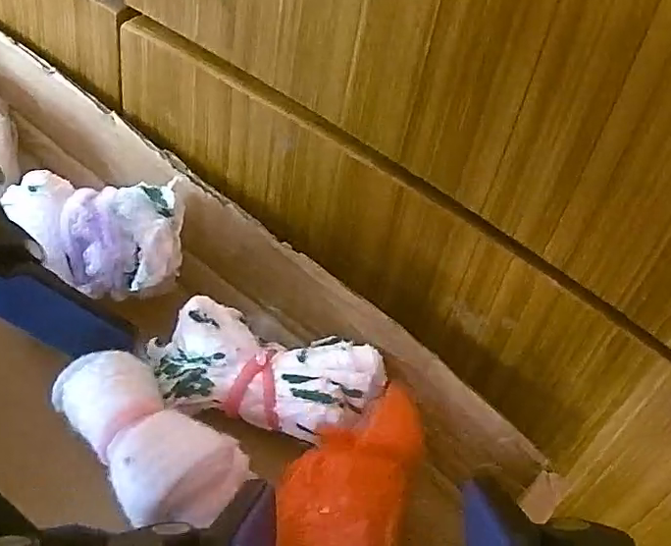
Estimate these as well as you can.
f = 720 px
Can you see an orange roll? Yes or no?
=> yes
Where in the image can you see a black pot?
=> I can't see the black pot here.
